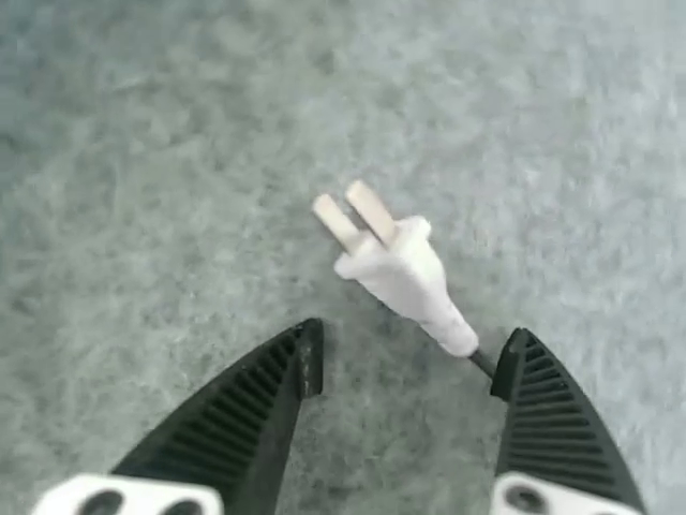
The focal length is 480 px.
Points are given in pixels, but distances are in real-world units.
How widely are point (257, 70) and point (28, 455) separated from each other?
9.3 centimetres

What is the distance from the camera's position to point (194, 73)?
0.104 m

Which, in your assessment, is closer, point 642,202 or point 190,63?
point 190,63

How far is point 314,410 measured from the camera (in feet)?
0.390

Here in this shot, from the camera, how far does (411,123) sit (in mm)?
123

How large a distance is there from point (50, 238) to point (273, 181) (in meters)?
0.046

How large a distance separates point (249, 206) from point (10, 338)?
0.053 m

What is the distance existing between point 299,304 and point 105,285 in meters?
0.041

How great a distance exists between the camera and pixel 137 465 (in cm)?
7.9

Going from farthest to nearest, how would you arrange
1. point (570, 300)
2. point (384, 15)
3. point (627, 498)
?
point (570, 300) → point (384, 15) → point (627, 498)

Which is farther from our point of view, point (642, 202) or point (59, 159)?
point (642, 202)

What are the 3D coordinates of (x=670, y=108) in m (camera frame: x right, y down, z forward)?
(0.104, -0.049, 0.158)

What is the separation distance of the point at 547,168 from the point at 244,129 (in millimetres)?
87

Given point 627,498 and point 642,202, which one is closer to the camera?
point 627,498

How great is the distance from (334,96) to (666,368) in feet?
0.477

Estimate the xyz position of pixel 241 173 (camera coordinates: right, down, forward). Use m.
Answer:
(-0.025, -0.019, 0.108)

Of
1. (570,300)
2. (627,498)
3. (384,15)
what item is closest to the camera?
(627,498)

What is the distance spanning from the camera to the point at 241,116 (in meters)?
0.108

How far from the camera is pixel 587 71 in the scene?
144mm

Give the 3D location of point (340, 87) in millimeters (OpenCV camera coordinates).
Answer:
(-3, -41, 116)

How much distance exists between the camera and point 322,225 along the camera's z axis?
0.116 m

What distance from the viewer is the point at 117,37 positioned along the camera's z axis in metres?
0.098

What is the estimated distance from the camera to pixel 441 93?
0.126m
